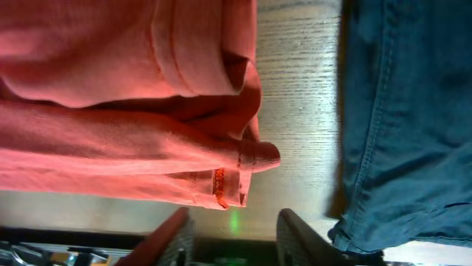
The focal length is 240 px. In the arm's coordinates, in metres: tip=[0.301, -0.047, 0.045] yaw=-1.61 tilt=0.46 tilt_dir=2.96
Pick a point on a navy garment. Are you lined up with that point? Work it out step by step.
Navy garment: at (407, 85)
Spot straight below the gripper: (237, 168)
Error right in the picture ≈ 0.054 m
Error up in the picture ≈ 0.044 m
Picture right, in the arm's axes = (cos(yaw), sin(yaw)) = (cos(-1.61), sin(-1.61)) = (-0.039, -0.999)
Picture up, in the arm's axes = (-sin(yaw), cos(yaw)) = (0.999, -0.039)
Move = error right × picture right + error up × picture up = 0.054 × (-0.039, -0.999) + 0.044 × (0.999, -0.039) = (0.042, -0.056) m
Goal = tip + move = (0.301, -0.047) + (0.042, -0.056) = (0.343, -0.103) m
Distance to move = √(0.042² + (-0.056)²) = 0.070 m
Lined up (within 0.02 m)? 0.070 ≥ 0.02, so no
